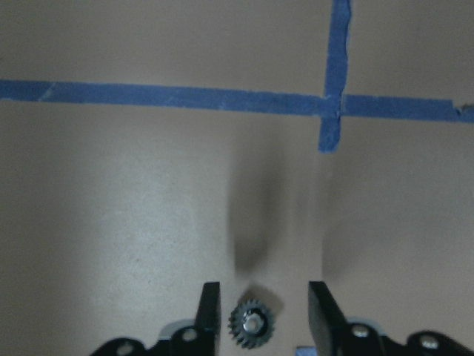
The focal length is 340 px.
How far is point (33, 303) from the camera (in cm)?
18.8
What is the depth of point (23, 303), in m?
0.189
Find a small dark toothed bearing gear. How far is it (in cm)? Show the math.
Position in the image: (250, 319)
Edges: (235, 308), (267, 340)
Span in pixels = √((267 − 235)² + (340 − 308)²) = 45 px
Physical span ≈ 2.3 cm
Distance = focal length × physical span / span in pixels = 340 × 2.3 / 45 = 17.4 cm
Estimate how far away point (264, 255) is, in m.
0.176
